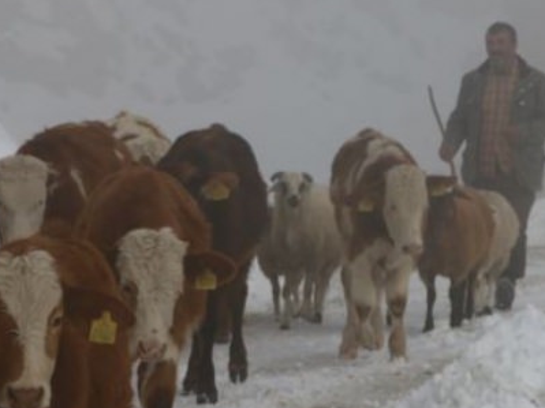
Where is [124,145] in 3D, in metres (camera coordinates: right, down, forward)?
(-1.25, -0.50, 20.20)

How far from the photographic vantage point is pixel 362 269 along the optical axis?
2087 cm

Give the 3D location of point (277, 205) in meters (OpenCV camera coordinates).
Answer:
(0.06, 0.02, 26.94)

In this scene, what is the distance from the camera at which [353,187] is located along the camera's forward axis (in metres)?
21.6

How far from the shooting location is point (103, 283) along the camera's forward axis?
10349mm

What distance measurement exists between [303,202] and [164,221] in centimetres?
1403

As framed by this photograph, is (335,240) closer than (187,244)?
No

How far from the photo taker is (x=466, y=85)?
87.5 feet

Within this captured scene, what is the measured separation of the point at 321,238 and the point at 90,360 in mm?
16454

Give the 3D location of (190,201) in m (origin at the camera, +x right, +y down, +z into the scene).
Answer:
(-0.50, -0.02, 14.40)

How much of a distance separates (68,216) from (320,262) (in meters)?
9.75

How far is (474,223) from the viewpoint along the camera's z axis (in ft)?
79.5

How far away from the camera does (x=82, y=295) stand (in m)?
9.34

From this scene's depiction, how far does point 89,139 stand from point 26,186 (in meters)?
2.76

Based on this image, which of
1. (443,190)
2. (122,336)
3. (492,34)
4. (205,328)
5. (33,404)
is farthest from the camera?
(492,34)

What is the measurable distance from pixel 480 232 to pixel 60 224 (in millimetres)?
10154

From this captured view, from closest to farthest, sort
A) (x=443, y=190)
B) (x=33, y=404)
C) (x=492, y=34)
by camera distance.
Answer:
(x=33, y=404)
(x=443, y=190)
(x=492, y=34)

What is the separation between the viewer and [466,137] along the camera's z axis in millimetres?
26916

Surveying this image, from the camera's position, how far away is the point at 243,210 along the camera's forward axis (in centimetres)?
1802

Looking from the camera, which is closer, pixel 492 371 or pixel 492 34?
pixel 492 371

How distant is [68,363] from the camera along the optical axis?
9612 mm

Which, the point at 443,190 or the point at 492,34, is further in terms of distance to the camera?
the point at 492,34

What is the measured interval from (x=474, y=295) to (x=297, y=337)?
4487 mm
